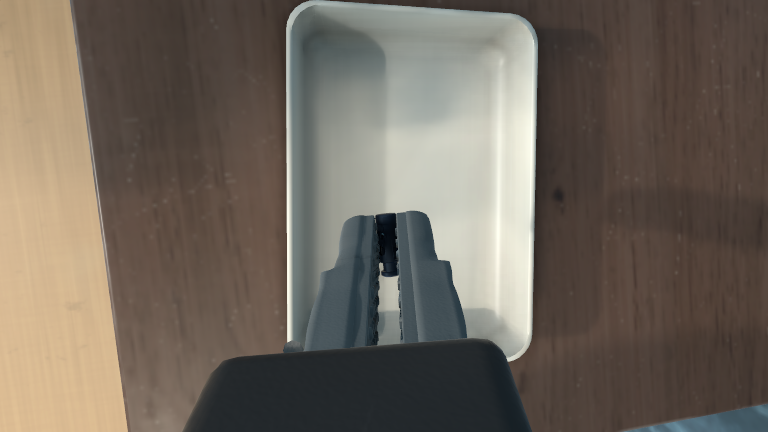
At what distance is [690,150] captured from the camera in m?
0.277

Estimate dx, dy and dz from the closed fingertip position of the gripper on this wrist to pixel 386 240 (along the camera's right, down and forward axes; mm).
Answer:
(0, 2, -4)

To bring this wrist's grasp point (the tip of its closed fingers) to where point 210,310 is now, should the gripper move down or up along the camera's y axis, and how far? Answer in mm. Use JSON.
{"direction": "down", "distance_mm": 41}

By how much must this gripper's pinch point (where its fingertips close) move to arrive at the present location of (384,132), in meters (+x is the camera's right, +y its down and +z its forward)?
(-0.001, -0.050, 0.076)

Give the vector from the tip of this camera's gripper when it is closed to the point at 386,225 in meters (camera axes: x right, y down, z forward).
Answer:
(0.000, -0.003, -0.004)

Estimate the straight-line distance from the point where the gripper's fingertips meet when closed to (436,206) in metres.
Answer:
0.087

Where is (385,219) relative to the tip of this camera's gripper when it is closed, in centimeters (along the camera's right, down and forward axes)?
(-0.1, -0.5, -0.4)

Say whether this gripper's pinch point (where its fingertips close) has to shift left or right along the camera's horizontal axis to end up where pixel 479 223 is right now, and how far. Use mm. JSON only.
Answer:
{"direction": "right", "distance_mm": 50}

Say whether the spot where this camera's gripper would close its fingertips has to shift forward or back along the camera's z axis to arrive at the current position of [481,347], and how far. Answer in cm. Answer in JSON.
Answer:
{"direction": "back", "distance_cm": 12.1}

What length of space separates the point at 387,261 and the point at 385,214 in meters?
0.017

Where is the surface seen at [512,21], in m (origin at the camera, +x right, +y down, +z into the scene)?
(0.062, -0.094, 0.228)

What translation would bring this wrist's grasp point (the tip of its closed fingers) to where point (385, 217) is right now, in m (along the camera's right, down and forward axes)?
(-0.001, -0.006, -0.004)

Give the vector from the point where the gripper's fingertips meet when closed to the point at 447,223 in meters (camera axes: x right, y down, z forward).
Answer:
(0.033, -0.003, 0.084)

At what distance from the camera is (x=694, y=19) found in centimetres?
27.4

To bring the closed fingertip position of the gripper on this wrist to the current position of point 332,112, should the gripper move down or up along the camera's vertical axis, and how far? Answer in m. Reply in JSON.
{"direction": "up", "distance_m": 0.059}

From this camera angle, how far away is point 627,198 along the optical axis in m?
0.272

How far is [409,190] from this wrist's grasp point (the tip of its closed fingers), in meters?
0.083

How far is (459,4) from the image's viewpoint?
9.92 inches
